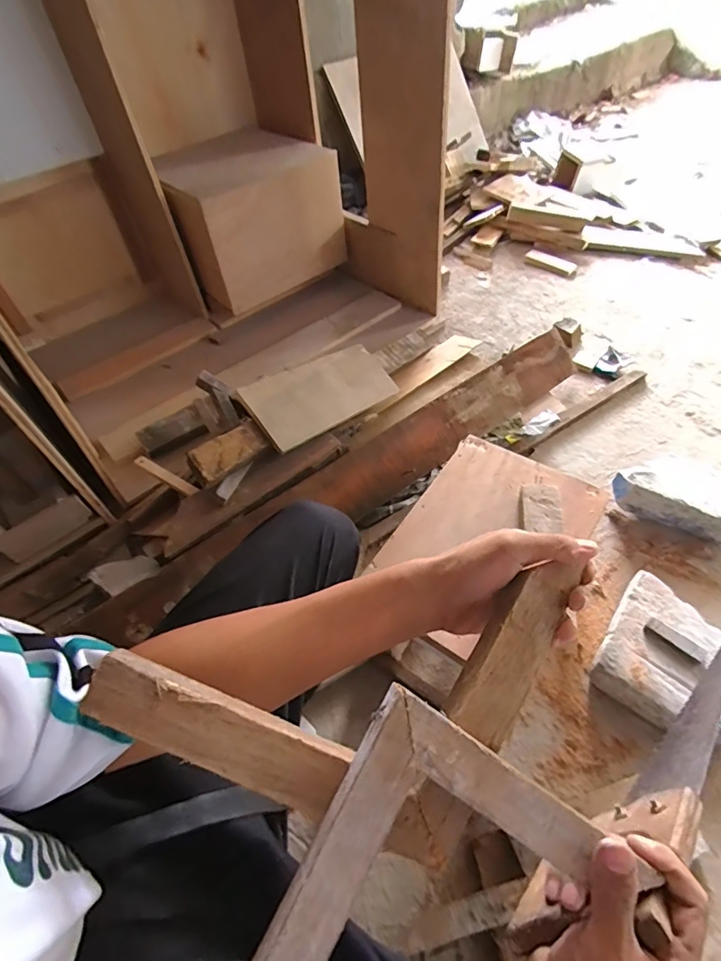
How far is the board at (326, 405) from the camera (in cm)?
96.3
